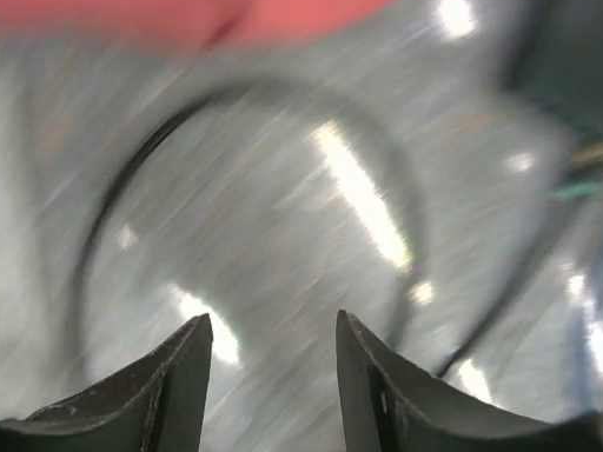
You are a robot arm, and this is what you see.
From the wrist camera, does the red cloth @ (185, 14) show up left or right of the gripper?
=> left
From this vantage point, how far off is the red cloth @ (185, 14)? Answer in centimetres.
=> about 23.5 cm
